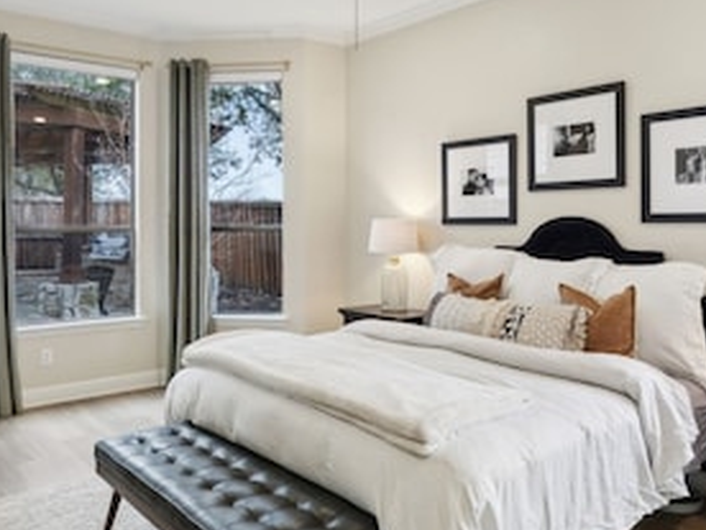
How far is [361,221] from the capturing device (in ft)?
17.7

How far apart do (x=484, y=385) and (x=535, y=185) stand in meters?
1.84

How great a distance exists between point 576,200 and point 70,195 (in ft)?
11.8

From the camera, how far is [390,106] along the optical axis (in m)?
5.03

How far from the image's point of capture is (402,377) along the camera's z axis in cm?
249

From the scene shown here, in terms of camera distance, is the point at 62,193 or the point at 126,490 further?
the point at 62,193

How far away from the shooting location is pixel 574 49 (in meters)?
3.70

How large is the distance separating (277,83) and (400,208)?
4.78 ft

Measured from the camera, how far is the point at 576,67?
146 inches

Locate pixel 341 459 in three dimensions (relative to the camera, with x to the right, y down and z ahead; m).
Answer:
(-0.03, 0.61, 2.15)

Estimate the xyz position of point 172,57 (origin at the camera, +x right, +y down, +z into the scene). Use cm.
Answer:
(-141, -164, 518)

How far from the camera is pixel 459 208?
4496 mm

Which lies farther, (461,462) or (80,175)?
(80,175)

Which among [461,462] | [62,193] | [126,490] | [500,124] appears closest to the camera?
[461,462]

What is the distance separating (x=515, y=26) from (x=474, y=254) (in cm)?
145

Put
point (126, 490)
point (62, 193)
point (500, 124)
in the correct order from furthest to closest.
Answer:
1. point (62, 193)
2. point (500, 124)
3. point (126, 490)

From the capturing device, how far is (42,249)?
16.0 feet

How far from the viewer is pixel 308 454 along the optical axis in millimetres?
2261

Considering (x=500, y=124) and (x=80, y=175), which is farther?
(x=80, y=175)

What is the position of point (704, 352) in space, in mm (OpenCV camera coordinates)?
(1567, 378, 2916)

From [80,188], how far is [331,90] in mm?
2070

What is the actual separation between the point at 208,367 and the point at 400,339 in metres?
0.95

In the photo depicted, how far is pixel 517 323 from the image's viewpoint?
10.4ft
